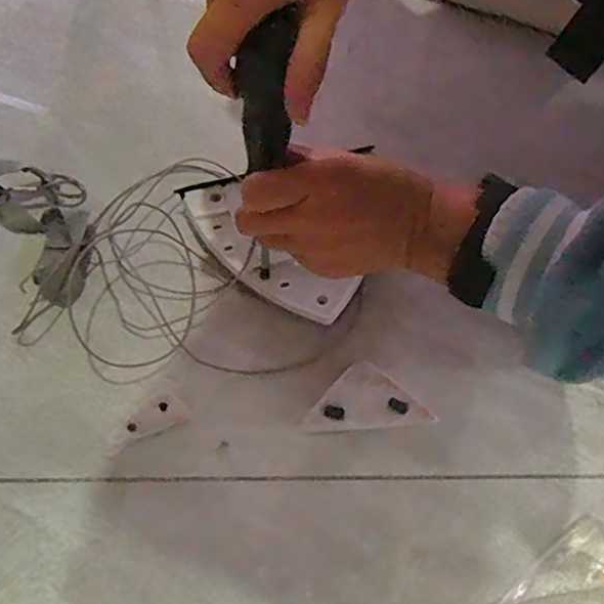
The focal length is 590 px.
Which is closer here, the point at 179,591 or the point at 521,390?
the point at 179,591

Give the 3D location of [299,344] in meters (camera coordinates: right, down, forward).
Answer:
(-0.002, 0.031, 0.431)

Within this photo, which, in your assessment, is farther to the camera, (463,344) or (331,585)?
(463,344)

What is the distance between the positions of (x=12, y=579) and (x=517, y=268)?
0.346 metres

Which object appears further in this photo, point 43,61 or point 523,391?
point 43,61

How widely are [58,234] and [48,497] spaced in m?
0.190

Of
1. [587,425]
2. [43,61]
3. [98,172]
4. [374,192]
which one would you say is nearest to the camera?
[374,192]

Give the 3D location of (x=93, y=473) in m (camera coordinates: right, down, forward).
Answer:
(-0.137, 0.113, 0.388)

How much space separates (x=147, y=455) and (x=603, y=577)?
297mm

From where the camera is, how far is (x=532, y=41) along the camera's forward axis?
0.590m

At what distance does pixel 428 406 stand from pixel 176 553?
0.189 metres

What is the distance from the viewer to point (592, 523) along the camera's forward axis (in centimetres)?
37.4

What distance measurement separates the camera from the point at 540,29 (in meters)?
0.587

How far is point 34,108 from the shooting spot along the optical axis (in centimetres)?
54.8

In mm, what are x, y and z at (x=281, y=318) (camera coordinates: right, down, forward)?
(-15, 12, 436)

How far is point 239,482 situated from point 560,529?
209 millimetres

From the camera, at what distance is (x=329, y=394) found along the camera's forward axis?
0.407m

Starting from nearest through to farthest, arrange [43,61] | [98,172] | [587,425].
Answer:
1. [587,425]
2. [98,172]
3. [43,61]

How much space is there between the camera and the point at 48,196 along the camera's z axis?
0.478 meters

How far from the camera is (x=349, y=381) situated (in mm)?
411

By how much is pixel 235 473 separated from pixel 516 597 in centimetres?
18.9

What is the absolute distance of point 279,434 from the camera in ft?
1.322

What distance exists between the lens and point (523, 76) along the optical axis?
593 millimetres
